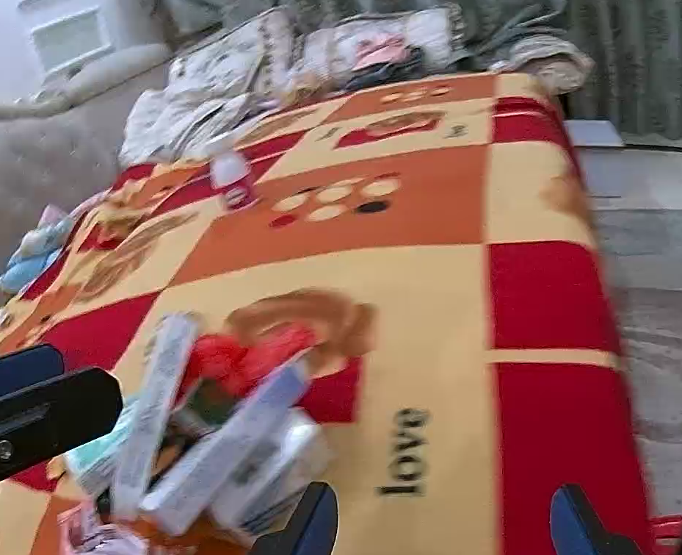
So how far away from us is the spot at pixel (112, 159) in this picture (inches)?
~64.2 inches

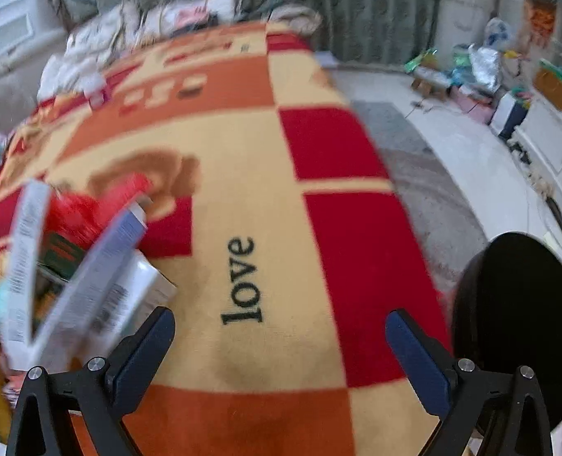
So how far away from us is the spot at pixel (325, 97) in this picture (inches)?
~10.9 inches

